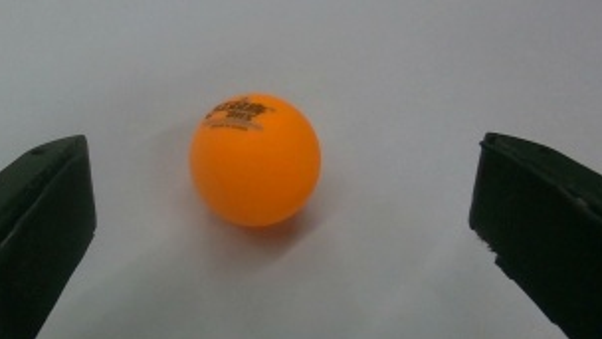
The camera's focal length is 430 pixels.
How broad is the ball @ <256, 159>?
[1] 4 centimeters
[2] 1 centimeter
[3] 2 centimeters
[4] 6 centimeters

[1] 4 centimeters

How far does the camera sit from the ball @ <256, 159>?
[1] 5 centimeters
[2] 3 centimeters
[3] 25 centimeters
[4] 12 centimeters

[4] 12 centimeters

